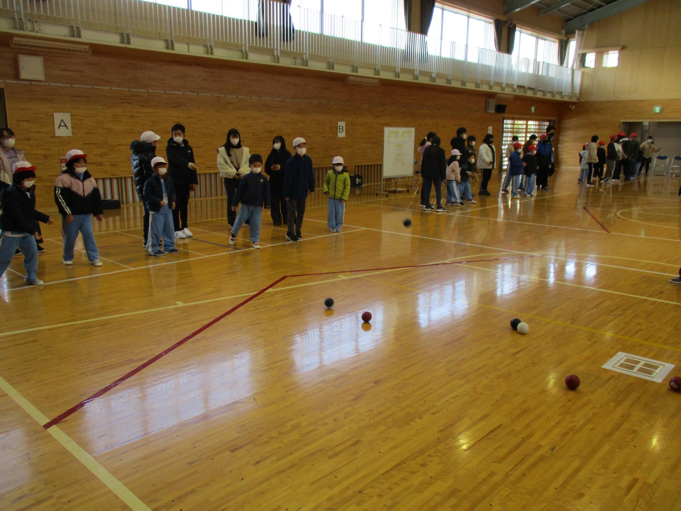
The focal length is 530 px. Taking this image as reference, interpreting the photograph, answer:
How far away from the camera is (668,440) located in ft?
11.1

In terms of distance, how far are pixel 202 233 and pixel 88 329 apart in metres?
5.25

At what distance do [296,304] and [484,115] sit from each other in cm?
2228

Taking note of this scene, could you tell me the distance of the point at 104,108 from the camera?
13.2 m

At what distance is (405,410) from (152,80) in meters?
12.9

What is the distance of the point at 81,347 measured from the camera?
15.9ft

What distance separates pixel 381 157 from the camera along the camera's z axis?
21328 millimetres

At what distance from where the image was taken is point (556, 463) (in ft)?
10.2

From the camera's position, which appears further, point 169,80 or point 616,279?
point 169,80

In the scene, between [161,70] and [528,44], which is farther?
[528,44]

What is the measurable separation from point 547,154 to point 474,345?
49.2 feet

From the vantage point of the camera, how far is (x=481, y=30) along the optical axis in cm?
2520

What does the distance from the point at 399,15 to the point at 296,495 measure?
21322mm

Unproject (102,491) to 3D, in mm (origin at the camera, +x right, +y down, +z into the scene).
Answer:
(-1283, 1272, 2857)

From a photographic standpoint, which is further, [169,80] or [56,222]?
[169,80]

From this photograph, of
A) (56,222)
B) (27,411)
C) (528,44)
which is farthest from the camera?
(528,44)

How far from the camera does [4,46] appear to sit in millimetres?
11453

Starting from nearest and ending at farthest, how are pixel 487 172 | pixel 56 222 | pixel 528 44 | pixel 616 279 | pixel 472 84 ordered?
1. pixel 616 279
2. pixel 56 222
3. pixel 487 172
4. pixel 472 84
5. pixel 528 44

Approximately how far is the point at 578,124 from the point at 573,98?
5.45 feet

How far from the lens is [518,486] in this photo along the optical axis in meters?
2.90

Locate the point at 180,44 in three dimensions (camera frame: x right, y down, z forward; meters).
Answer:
(-4.14, -5.46, 13.76)

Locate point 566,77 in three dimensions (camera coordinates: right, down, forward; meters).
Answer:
(12.49, -9.83, 29.38)

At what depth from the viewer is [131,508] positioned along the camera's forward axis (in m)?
2.72
